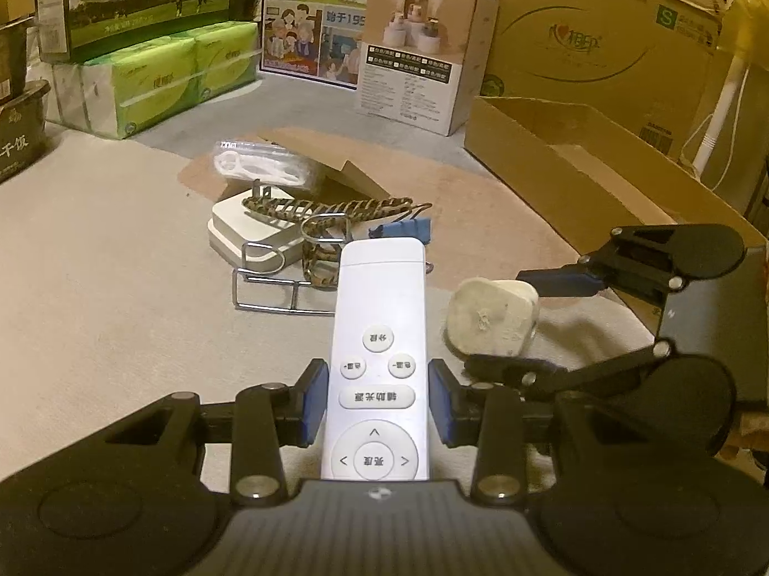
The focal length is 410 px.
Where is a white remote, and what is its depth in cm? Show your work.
Location: (375, 360)
Edge pixels: (330, 359), (427, 359)
Apparent span = 427 - 330 = 97 px
True span ≈ 3.6 cm
Distance = focal length * true span / apparent span = 410 * 3.6 / 97 = 15.2 cm
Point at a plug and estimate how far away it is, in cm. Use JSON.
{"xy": [493, 318], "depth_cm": 21.6}
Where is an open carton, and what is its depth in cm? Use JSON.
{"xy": [573, 166], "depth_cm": 31.1}
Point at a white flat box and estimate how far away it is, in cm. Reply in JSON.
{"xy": [249, 230], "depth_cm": 25.2}
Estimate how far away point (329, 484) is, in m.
0.061
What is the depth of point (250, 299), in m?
0.246
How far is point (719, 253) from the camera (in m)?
0.152
